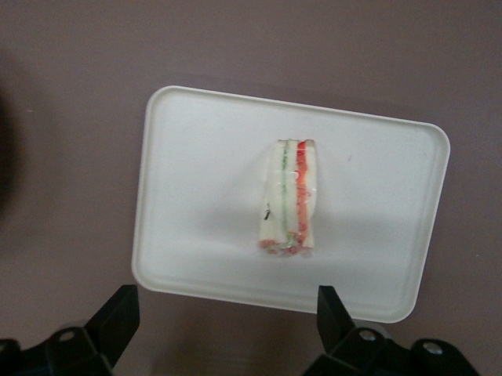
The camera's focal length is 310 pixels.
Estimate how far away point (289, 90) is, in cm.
37.5
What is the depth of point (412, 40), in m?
0.366
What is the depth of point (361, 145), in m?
0.383
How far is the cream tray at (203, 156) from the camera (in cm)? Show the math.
Physical size ≈ 38.5 cm
Edge pixels: (139, 184), (432, 227)
Size in pixels = sqrt((432 - 139)^2 + (227 - 184)^2) = 296 px
Distance = focal length * physical size / size in pixels = 310 * 38.5 / 296 = 40.3 cm
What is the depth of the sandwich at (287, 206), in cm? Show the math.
Physical size ≈ 15.1 cm
Edge pixels: (285, 255), (292, 139)
Size in pixels = sqrt((292 - 285)^2 + (255 - 139)^2) = 116 px
Distance = focal length * physical size / size in pixels = 310 * 15.1 / 116 = 40.4 cm
